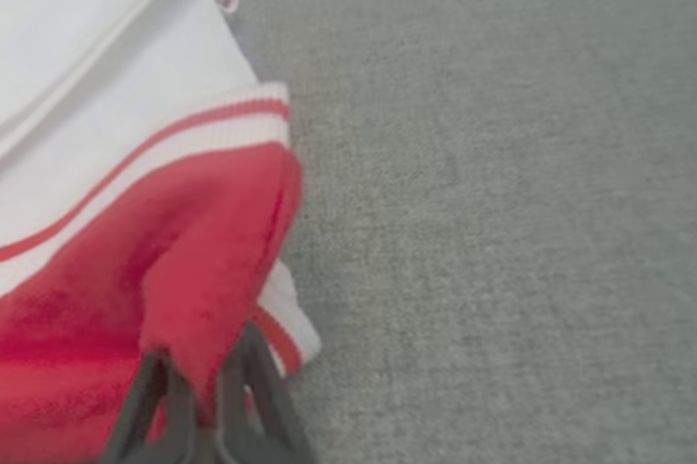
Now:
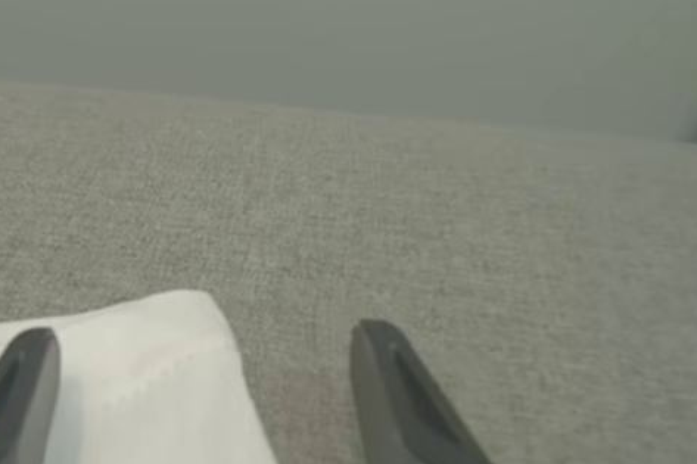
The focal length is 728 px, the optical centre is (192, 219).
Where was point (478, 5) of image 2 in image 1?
out of view
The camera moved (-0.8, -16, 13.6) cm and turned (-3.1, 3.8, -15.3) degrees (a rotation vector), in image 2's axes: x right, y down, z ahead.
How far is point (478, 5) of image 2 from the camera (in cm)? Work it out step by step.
Match in image 1: out of view, so can't triangulate
Depth by eye ~ 38.1 cm
